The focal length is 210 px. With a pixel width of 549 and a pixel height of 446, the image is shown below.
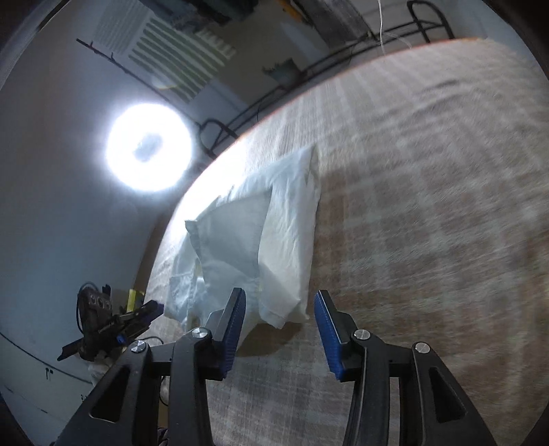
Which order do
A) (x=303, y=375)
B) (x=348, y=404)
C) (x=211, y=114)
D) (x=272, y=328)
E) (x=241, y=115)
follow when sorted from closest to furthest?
(x=348, y=404)
(x=303, y=375)
(x=272, y=328)
(x=241, y=115)
(x=211, y=114)

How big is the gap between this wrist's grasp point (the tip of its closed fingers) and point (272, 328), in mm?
69

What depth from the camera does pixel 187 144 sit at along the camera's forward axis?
25.46 inches

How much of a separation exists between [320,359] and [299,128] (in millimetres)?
326

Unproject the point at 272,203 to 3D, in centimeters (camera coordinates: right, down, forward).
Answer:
(-0.3, -3.5, 20.1)

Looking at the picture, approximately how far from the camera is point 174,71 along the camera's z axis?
752mm

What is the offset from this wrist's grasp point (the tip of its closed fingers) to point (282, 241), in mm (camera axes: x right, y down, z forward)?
(4, -35, 48)

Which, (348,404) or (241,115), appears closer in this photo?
(348,404)

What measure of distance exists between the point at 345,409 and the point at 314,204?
17.7 cm

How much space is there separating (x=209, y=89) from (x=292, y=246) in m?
1.606

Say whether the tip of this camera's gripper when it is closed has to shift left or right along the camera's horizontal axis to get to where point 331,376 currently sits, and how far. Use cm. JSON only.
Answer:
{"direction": "right", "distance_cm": 3.8}

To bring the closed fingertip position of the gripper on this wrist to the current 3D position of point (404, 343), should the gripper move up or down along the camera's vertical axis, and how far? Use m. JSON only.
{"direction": "down", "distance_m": 0.027}

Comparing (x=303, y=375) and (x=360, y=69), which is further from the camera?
(x=360, y=69)

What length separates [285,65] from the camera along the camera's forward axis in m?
0.745

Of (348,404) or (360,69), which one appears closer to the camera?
(348,404)

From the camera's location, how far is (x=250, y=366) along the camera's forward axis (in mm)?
177

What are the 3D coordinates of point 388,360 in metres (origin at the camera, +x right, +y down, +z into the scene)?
(0.043, 0.046, 0.063)

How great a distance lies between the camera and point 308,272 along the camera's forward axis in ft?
0.543

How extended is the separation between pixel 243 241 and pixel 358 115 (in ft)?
0.715

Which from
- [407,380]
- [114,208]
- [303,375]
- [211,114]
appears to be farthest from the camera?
[114,208]

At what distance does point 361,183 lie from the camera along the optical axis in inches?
7.11

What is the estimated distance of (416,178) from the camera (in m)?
0.143

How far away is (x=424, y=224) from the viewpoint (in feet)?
0.410

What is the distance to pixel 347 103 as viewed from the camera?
261 millimetres

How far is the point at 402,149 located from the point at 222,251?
0.201 m

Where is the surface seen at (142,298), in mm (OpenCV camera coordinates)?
(-579, 255, 765)

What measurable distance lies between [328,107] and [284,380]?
1.210ft
